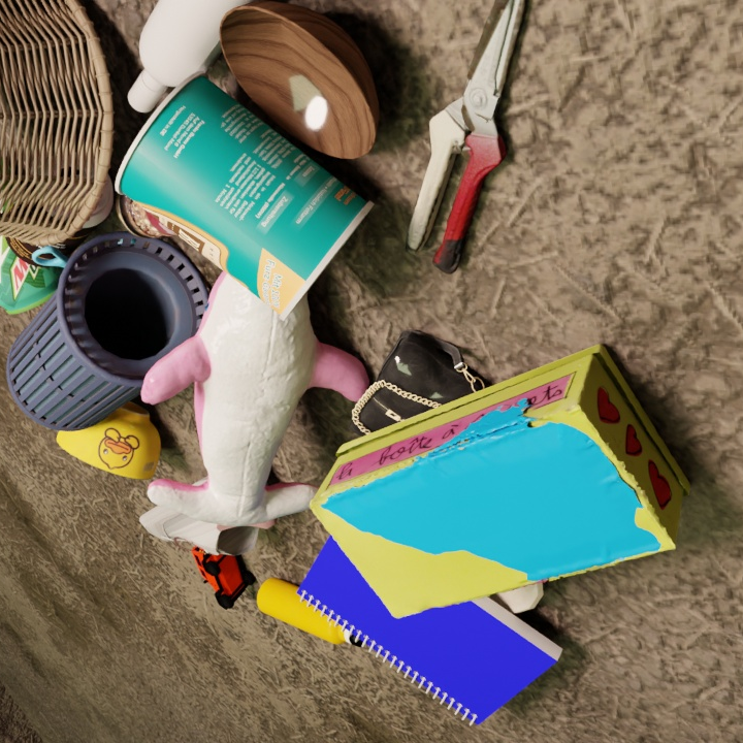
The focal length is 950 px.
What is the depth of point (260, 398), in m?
0.724
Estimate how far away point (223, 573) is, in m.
1.123
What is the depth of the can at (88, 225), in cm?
87.7
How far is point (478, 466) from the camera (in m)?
0.604
